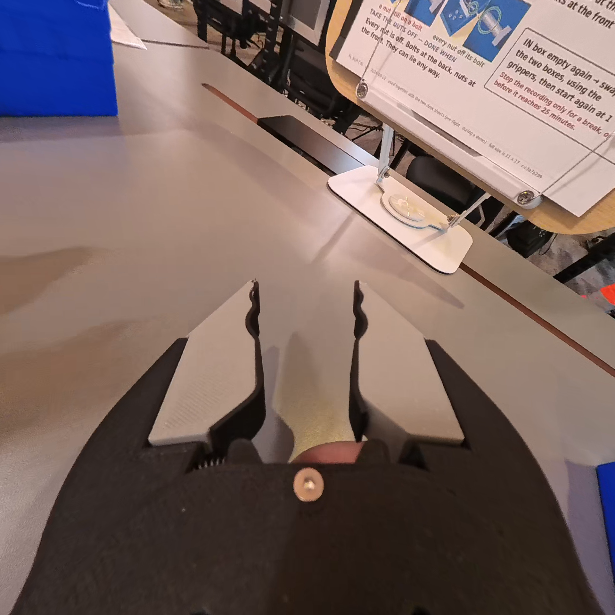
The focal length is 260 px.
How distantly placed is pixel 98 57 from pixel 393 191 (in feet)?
1.303

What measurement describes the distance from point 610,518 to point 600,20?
1.229 feet

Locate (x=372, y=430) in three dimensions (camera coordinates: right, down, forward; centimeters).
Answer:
(1.8, 3.4, 7.1)

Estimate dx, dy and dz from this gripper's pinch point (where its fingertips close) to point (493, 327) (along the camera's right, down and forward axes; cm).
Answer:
(22.4, 3.9, 15.8)

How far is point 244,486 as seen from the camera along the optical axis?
0.162 ft

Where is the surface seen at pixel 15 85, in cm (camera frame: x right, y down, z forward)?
(-26.9, -20.4, 23.7)

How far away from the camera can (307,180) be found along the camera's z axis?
0.371m

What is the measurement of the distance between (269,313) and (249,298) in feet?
0.339

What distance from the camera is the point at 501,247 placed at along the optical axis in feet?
1.505

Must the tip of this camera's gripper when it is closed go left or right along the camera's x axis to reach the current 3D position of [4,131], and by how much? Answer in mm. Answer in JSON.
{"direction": "left", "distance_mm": 279}

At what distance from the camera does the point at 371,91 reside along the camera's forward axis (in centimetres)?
26.0

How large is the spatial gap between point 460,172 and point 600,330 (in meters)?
0.371

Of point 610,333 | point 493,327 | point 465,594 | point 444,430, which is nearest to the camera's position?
point 465,594

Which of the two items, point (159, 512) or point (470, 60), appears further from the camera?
point (470, 60)

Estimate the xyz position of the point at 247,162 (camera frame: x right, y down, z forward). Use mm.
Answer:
(-81, -194, 346)

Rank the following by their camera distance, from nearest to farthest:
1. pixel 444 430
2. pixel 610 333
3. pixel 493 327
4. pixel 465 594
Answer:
pixel 465 594
pixel 444 430
pixel 493 327
pixel 610 333

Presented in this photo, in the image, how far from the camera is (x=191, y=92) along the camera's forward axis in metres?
0.414

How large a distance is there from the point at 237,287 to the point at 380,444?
187mm

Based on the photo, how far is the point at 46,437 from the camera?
5.13 inches

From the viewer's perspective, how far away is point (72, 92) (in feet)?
0.876

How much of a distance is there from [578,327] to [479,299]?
184 mm

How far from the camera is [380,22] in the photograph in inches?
9.73

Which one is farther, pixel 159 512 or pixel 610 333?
pixel 610 333

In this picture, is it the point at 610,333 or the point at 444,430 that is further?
the point at 610,333

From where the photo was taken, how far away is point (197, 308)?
199 mm

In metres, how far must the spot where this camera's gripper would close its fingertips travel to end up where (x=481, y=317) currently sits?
0.269

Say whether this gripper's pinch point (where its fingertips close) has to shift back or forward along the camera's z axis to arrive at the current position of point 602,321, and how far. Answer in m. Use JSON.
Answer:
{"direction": "forward", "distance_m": 0.267}
